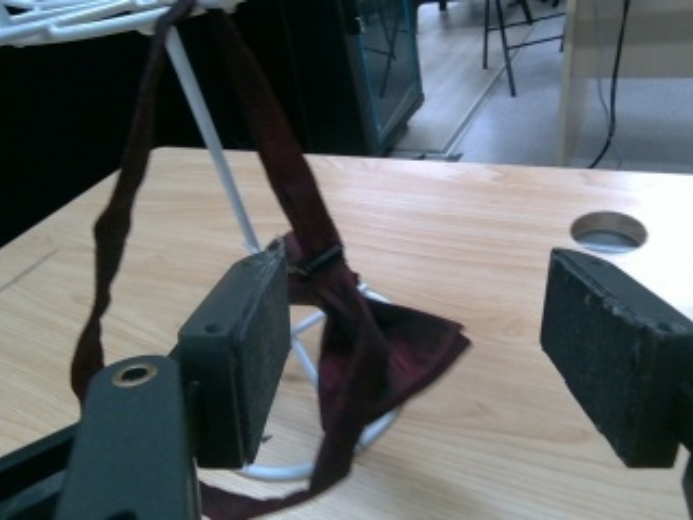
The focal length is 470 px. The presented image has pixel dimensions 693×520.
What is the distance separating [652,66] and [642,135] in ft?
1.427

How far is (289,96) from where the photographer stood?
1.367 meters

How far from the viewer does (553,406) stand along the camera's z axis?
229 millimetres

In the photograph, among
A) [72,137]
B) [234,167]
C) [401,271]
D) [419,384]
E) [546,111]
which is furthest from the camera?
[546,111]

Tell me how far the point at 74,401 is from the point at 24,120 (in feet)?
2.370

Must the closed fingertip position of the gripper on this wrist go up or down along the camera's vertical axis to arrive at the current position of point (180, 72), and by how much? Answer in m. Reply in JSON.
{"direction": "up", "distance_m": 0.078}

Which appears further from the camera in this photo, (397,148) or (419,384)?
(397,148)

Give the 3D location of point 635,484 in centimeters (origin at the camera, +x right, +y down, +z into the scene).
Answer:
(12.5, 9.7, 19.3)

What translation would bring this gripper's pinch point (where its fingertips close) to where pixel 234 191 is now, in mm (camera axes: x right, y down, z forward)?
(-68, -38, 108)

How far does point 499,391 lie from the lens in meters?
0.242

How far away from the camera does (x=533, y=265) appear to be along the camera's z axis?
0.306 meters

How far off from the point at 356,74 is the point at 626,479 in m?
1.429

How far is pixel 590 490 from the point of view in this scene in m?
0.196

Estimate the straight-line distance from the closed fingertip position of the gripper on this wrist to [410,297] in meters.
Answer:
0.200

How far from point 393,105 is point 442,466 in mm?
1940

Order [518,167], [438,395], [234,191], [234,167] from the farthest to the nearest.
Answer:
[234,167] > [518,167] > [438,395] > [234,191]

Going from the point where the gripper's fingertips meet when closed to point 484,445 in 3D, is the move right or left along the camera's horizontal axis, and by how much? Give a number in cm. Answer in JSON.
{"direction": "right", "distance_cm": 4.9}

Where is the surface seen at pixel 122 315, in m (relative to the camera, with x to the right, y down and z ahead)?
(-0.167, 0.041, 0.366)

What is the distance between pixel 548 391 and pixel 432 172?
9.55 inches

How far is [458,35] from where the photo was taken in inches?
114.38

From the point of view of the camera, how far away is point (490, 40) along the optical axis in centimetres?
266.5

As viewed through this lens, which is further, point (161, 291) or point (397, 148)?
point (397, 148)

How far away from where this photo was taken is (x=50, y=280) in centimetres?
43.2

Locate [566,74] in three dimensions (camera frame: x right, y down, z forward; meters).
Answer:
(0.635, -0.535, 1.308)

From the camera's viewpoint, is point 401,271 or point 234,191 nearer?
point 234,191

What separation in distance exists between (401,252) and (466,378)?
12.1 cm

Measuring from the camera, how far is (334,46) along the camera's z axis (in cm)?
138.6
